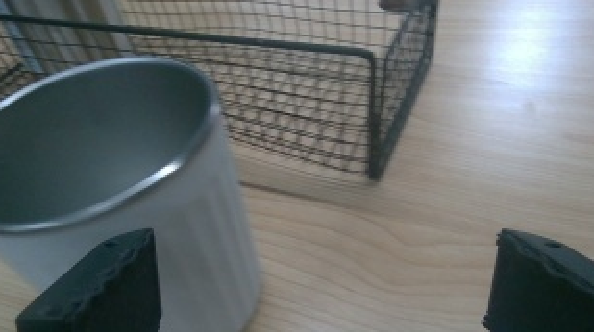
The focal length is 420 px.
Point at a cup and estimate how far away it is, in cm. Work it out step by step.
Location: (91, 162)
Edge pixels: (15, 94), (258, 297)
Apparent span = √((258 − 15)² + (297 − 94)²) = 317 px
True span ≈ 12.2 cm
Depth = focal length × true span ÷ apparent span = 420 × 12.2 ÷ 317 = 16.2 cm
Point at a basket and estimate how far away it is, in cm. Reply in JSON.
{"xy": [295, 119], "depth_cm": 29.1}
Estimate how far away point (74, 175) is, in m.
0.175
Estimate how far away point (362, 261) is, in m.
0.208
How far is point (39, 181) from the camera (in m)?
0.163
